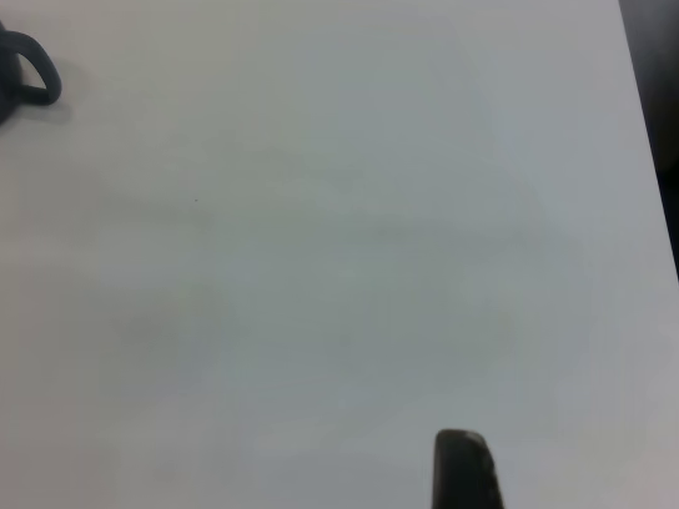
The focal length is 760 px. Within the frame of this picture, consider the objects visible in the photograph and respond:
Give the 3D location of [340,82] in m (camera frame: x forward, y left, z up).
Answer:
(0.614, 0.000, 0.138)

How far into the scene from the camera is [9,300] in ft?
1.628

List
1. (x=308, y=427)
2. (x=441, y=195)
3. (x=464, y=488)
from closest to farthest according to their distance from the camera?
(x=464, y=488)
(x=308, y=427)
(x=441, y=195)

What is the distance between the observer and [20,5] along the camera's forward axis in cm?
62.8

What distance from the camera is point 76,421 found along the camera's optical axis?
46.0 cm

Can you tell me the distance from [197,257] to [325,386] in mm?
127

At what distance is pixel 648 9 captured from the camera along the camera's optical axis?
36.43 inches

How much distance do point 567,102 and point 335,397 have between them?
12.50 inches

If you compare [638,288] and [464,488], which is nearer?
[464,488]

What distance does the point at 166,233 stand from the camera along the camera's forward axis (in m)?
0.531

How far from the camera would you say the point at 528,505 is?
45.6 centimetres

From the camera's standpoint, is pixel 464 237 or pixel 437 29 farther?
pixel 437 29

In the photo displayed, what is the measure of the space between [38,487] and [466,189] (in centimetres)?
35.2

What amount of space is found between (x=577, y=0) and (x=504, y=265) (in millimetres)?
288

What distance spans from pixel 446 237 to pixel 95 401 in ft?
0.861

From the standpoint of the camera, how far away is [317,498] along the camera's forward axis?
448 millimetres

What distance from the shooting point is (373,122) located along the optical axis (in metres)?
0.596

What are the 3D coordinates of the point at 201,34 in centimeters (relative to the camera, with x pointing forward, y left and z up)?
(62.8, 11.3, 18.0)

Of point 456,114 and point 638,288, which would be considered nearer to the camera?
point 638,288

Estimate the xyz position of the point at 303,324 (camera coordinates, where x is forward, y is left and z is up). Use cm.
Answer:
(50.4, 2.4, -4.7)

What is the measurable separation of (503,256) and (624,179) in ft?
0.408

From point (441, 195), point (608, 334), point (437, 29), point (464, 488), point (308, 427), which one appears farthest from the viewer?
point (437, 29)

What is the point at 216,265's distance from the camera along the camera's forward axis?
0.522m
